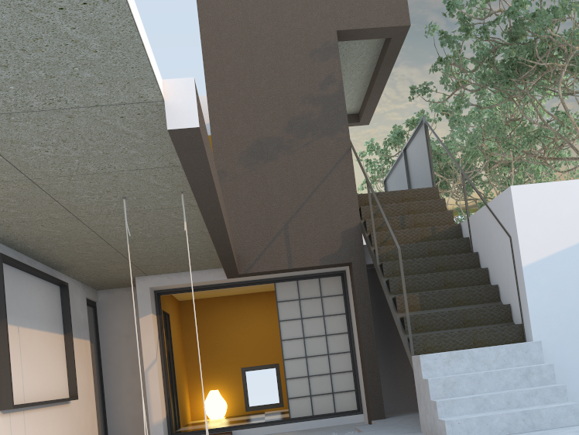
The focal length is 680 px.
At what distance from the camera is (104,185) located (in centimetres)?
478

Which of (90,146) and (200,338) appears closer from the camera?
(90,146)

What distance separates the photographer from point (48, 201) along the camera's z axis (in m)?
5.01

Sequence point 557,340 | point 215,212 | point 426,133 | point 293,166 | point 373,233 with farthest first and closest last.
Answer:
point 426,133 → point 293,166 → point 373,233 → point 557,340 → point 215,212

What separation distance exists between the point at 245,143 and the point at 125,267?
2189 mm

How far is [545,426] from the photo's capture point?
5.36m

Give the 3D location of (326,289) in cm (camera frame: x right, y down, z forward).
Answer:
(50, 98, 924)

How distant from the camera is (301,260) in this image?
8.53 m

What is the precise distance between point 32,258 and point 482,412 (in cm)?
454

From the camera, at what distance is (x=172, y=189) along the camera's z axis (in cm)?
504

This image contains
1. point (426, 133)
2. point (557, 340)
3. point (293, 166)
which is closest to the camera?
point (557, 340)

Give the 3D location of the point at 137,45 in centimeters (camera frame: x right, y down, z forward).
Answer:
(-62, -69, 294)

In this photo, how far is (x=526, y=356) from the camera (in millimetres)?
6076

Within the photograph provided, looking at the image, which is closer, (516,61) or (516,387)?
(516,387)

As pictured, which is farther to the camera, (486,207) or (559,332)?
(486,207)

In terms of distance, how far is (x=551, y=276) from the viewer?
642cm

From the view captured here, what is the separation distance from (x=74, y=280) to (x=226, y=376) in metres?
4.02

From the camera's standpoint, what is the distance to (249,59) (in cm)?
908

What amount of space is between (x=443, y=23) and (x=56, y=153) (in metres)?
19.7

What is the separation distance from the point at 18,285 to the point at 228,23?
14.8 ft

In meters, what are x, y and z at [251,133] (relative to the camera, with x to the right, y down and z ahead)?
(-0.47, -1.04, 8.87)

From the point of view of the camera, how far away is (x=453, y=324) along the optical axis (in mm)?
6699

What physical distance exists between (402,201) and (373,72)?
286 cm
